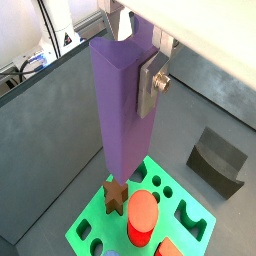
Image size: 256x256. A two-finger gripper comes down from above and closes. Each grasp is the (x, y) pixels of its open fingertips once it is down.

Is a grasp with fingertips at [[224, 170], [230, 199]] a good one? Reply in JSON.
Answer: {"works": true}

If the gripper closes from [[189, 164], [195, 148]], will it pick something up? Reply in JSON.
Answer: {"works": false, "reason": "off_balance"}

